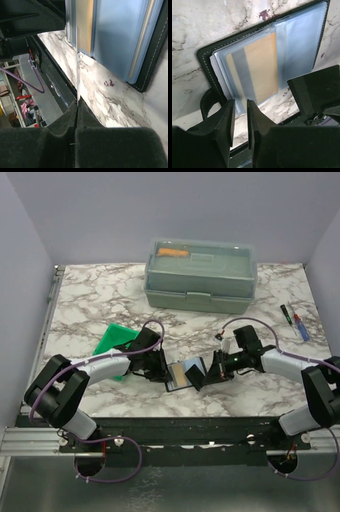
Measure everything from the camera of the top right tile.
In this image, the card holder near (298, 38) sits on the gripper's right.
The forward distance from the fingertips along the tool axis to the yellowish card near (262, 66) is 2.7 cm.
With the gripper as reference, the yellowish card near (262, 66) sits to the right.
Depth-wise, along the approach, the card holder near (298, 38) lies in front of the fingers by 5.6 cm.
